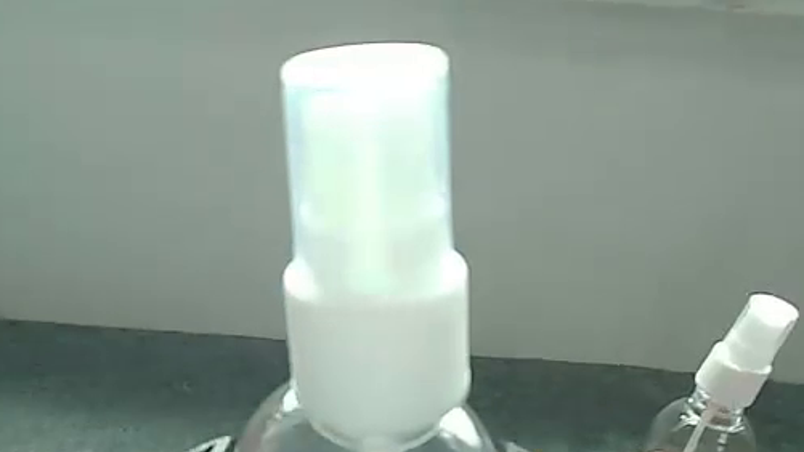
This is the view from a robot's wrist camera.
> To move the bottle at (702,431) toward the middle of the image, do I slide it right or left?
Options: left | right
left
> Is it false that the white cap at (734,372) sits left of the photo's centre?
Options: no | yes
yes
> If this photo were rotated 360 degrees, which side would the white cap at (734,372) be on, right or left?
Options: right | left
right
